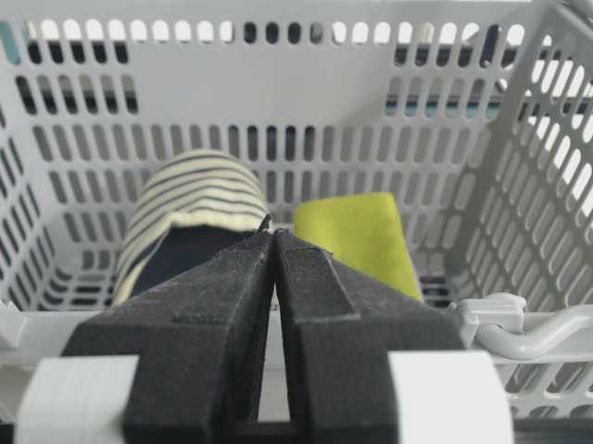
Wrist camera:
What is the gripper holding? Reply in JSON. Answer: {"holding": null}
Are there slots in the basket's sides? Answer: Yes, the basket's sides are full of slots.
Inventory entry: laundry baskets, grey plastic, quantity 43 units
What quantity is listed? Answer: The listed quantity is 43 units.
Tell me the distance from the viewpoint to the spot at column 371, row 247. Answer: 422 mm.
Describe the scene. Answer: A gripper with dark jaws points into a light grey plastic basket with slotted sides. Inside are a striped, fabric-like item with a dark area and a yellow-green piece that looks like folded cloth.
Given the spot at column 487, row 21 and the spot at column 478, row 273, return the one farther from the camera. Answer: The spot at column 478, row 273.
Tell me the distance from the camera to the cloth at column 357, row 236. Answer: 431 mm.
